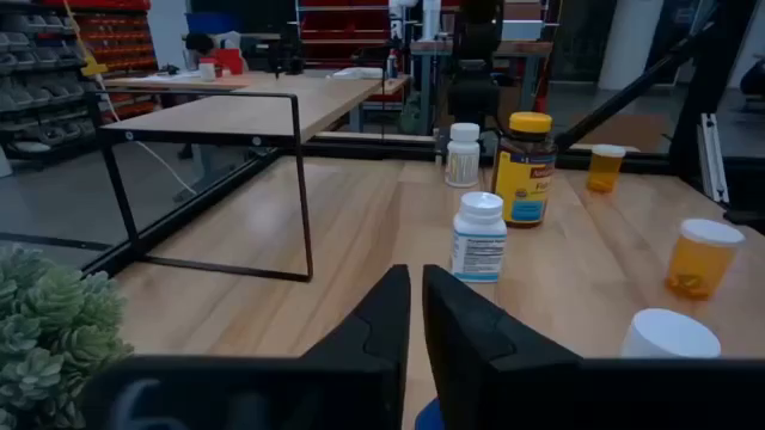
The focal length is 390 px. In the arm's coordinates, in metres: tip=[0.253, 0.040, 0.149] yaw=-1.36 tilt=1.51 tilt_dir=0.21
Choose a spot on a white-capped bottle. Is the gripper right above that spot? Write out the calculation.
White-capped bottle: pixel (479, 225)
Where the gripper would land: below the image
Error right in the image: about 0.077 m
Error up in the image: about 0.235 m
Image right, in the arm's axes = (cos(yaw), sin(yaw)) = (cos(-1.36), sin(-1.36)) = (0.209, -0.978)
Image up, in the arm's axes = (-sin(yaw), cos(yaw)) = (0.978, 0.209)
Move = error right * image right + error up * image up = 0.077 * (0.209, -0.978) + 0.235 * (0.978, 0.209) = (0.246, -0.026) m
New position = tip + move = (0.253, 0.040) + (0.246, -0.026) = (0.499, 0.014) m
Distance to move = sqrt(0.246^2 + (-0.026)^2) = 0.247 m
Lined up (within 0.02 m)? 0.247 >= 0.02, so no
